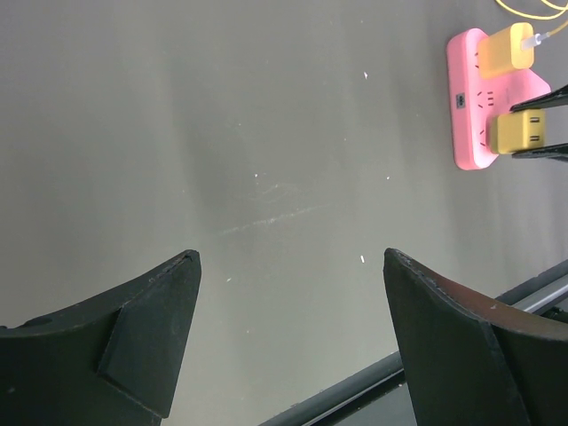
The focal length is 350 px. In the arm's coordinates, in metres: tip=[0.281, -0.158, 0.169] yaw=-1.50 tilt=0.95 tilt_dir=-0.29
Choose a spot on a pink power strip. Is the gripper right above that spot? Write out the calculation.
Pink power strip: at (477, 99)
Where the gripper would land: (209, 235)
Error right in the picture: about 0.282 m
Error up in the picture: about 0.140 m
Picture right, in the arm's axes = (cos(yaw), sin(yaw)) = (cos(-1.50), sin(-1.50)) = (0.071, -0.997)
Picture up, in the arm's axes = (-sin(yaw), cos(yaw)) = (0.997, 0.071)
Move = error right * picture right + error up * picture up = 0.282 * (0.071, -0.997) + 0.140 * (0.997, 0.071) = (0.160, -0.271) m
Target = tip + move = (0.281, -0.158) + (0.160, -0.271) = (0.441, -0.429) m
Distance to move = sqrt(0.160^2 + (-0.271)^2) = 0.315 m
Lined up (within 0.02 m)? 0.315 >= 0.02, so no
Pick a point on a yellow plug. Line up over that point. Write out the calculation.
Yellow plug: at (501, 55)
Where the gripper would land: (209, 235)
Error right in the picture: about 0.276 m
Error up in the picture: about 0.176 m
Picture right, in the arm's axes = (cos(yaw), sin(yaw)) = (cos(-1.50), sin(-1.50)) = (0.071, -0.997)
Picture up, in the arm's axes = (-sin(yaw), cos(yaw)) = (0.997, 0.071)
Move = error right * picture right + error up * picture up = 0.276 * (0.071, -0.997) + 0.176 * (0.997, 0.071) = (0.195, -0.263) m
Target = tip + move = (0.281, -0.158) + (0.195, -0.263) = (0.476, -0.421) m
Distance to move = sqrt(0.195^2 + (-0.263)^2) = 0.327 m
Lined up to begin with (within 0.02 m)? 0.327 >= 0.02, so no
